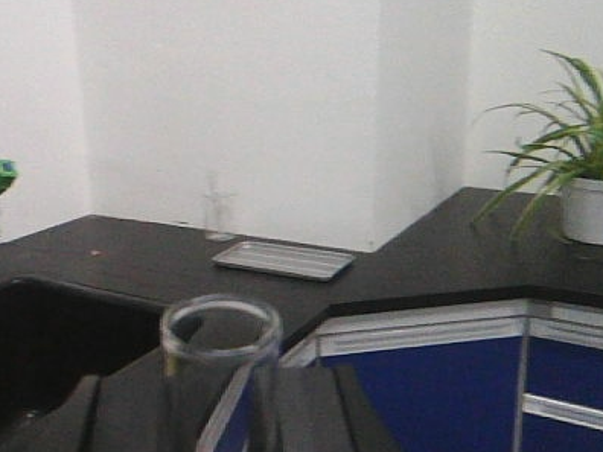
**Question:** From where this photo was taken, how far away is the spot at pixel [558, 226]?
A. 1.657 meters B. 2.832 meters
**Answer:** A. 1.657 meters

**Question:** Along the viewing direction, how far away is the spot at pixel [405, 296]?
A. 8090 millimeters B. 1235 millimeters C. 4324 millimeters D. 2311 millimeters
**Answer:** B. 1235 millimeters

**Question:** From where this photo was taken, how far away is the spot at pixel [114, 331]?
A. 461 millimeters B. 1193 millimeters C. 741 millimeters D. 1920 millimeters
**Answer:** B. 1193 millimeters

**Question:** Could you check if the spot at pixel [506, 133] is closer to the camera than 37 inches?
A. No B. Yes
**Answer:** A. No

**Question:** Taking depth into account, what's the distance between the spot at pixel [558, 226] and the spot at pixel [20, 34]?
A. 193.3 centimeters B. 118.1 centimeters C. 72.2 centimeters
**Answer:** B. 118.1 centimeters

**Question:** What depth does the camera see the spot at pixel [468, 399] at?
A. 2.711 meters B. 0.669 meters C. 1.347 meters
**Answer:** C. 1.347 meters

